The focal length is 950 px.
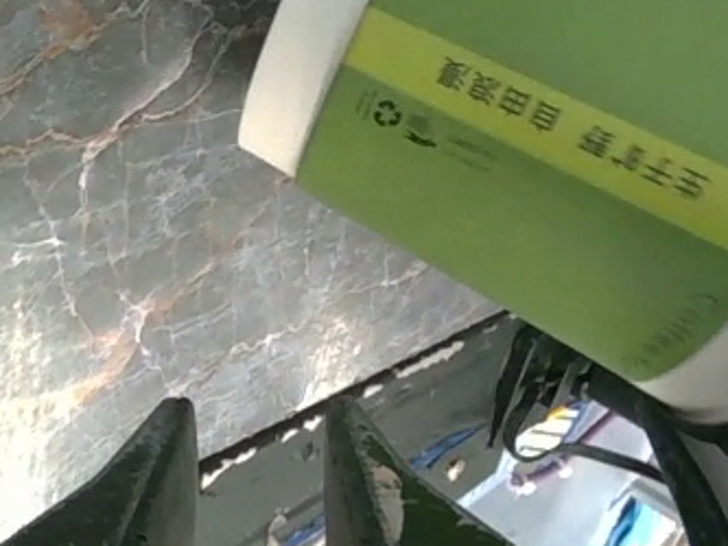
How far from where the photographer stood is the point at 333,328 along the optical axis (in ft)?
1.001

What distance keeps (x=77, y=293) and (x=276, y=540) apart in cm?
17.1

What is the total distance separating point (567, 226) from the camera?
6.69 inches

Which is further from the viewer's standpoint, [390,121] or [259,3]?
[259,3]

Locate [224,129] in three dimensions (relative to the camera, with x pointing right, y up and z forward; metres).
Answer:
(-0.033, 0.033, 0.220)

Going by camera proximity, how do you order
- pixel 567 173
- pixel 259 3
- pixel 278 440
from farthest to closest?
pixel 278 440
pixel 259 3
pixel 567 173

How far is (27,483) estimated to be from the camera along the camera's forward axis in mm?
222

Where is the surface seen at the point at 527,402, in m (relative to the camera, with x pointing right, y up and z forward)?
(0.079, -0.065, 0.475)

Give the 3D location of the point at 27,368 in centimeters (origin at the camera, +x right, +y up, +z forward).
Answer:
(-7.5, -2.1, 20.4)

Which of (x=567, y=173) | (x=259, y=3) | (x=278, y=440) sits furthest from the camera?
(x=278, y=440)

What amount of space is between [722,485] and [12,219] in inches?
5.98

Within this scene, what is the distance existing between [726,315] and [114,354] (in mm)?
136

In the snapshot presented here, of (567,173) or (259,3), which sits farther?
(259,3)

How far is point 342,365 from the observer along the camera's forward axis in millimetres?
323

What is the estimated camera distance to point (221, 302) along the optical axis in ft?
0.826

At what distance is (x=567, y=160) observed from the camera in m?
0.166

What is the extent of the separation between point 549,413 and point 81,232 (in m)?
0.357

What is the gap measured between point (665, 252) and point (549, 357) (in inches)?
12.12

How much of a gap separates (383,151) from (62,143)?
6.4 centimetres

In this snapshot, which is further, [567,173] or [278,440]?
[278,440]

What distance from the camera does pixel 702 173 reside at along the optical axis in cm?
16.1

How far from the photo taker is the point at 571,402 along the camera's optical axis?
0.530 metres

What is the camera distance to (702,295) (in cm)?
16.7
